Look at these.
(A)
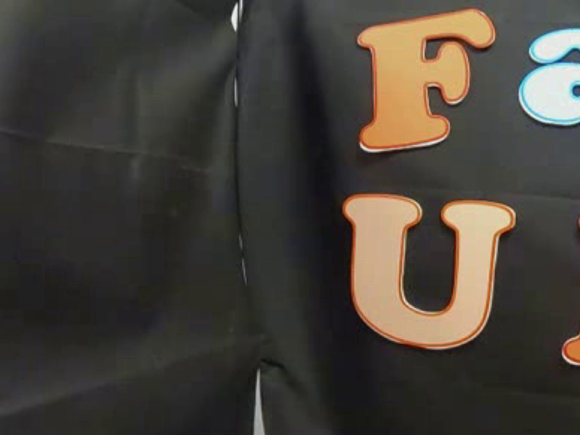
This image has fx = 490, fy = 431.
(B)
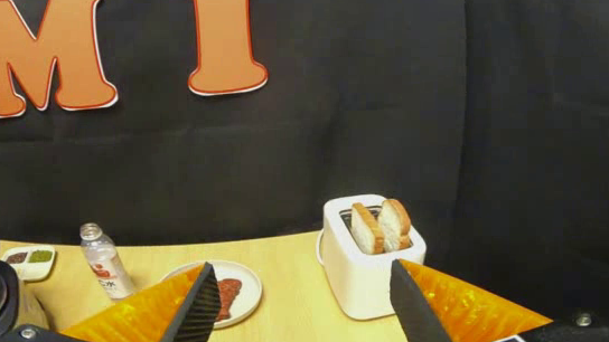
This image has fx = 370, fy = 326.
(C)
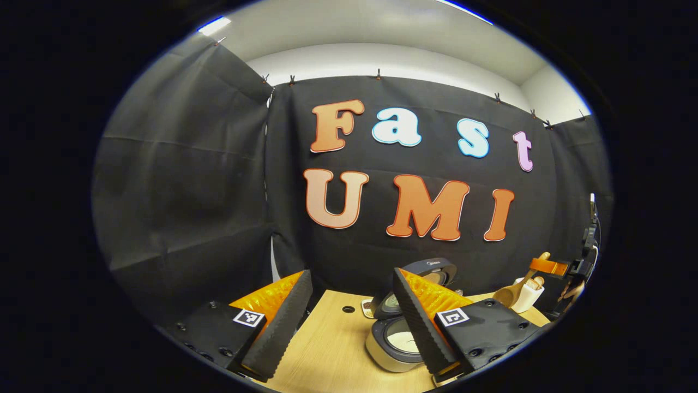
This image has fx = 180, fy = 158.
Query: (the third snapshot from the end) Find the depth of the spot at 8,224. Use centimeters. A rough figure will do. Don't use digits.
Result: Fifty-five centimetres.
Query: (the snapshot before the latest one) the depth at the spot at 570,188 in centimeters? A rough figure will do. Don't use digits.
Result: Fifty-eight centimetres.
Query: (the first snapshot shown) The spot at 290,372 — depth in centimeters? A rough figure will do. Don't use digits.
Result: One hundred two centimetres.
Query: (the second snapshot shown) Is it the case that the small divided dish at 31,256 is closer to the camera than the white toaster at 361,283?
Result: Nope.
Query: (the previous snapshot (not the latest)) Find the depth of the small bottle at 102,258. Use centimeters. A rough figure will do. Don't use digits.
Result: Fifty-three centimetres.
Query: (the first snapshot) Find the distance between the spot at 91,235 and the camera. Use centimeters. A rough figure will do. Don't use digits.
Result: Sixty-eight centimetres.
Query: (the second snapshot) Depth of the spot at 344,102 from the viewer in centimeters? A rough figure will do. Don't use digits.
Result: Seventy-seven centimetres.
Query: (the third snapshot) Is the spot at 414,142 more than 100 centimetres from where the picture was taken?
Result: Nope.
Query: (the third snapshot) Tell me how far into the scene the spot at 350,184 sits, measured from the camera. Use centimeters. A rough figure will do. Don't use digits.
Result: Eighty centimetres.
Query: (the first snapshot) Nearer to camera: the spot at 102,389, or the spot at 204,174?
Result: The spot at 102,389.
